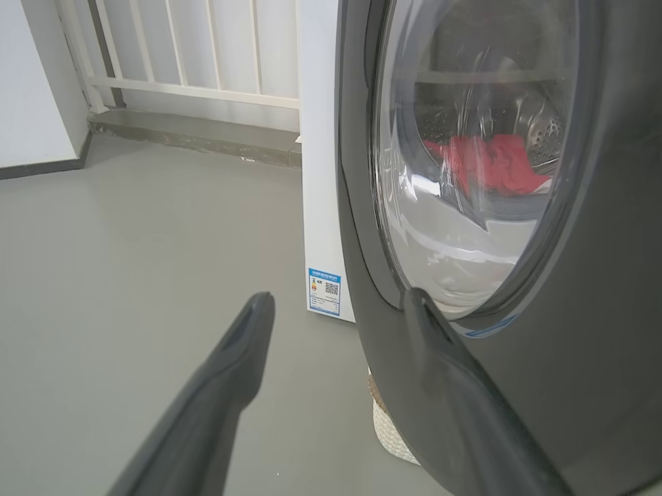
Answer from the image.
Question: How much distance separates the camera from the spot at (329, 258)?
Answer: 603 millimeters

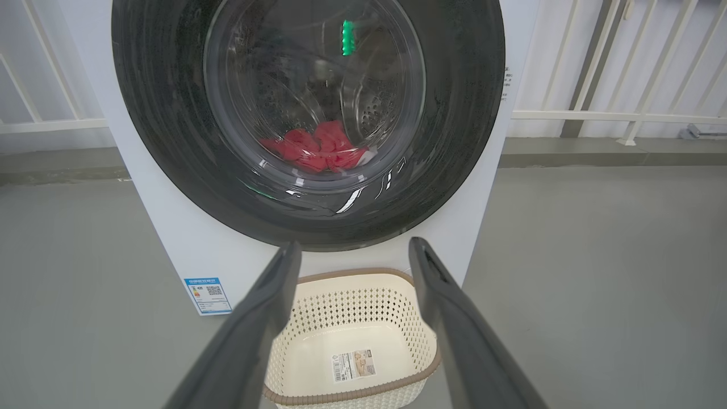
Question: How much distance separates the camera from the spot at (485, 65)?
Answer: 345 millimeters

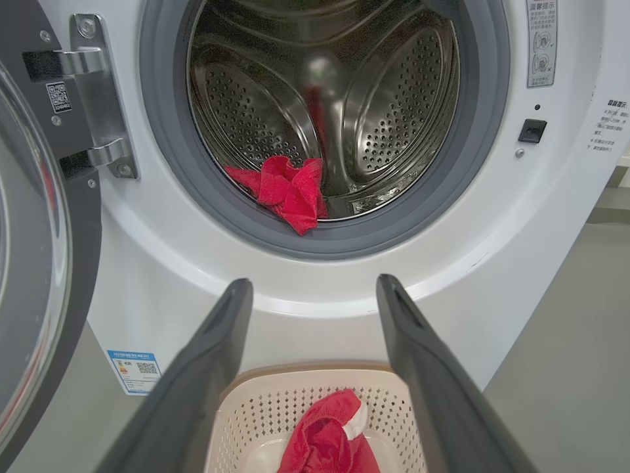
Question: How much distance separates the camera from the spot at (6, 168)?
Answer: 186 millimeters

